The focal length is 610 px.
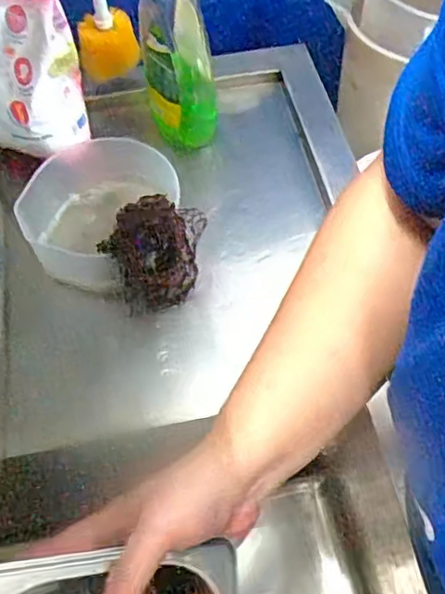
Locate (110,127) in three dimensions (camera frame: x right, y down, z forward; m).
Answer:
(-0.143, -0.218, 0.792)

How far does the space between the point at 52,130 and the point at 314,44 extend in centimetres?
37.5

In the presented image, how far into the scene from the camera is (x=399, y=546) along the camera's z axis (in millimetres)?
700

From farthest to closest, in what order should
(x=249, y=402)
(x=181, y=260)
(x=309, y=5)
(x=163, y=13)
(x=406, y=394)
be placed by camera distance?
(x=309, y=5) > (x=163, y=13) > (x=181, y=260) > (x=249, y=402) > (x=406, y=394)

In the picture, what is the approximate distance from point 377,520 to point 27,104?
60.8 cm

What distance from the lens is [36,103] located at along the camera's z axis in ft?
2.085

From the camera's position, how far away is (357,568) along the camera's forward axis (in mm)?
719

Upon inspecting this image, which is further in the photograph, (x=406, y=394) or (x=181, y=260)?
(x=181, y=260)

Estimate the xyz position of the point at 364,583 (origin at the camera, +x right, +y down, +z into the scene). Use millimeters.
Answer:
(168, 338, 712)

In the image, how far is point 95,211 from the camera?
2.213ft

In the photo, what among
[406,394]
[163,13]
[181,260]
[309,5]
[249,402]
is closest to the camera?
[406,394]

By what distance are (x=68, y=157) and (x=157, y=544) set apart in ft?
1.368

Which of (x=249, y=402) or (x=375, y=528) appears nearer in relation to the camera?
(x=249, y=402)

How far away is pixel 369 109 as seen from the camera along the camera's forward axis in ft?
2.842

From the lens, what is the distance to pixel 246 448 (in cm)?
36.3

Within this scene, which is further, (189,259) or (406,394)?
(189,259)

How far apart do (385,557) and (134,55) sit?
0.656 metres

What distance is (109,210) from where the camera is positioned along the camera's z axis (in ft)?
2.234

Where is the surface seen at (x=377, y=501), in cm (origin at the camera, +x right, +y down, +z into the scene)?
(18.5, 24.4, 72.0)

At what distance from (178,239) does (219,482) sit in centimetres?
27.7

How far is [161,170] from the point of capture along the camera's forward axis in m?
0.658

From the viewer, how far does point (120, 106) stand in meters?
0.773

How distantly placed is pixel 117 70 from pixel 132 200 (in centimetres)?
17.3
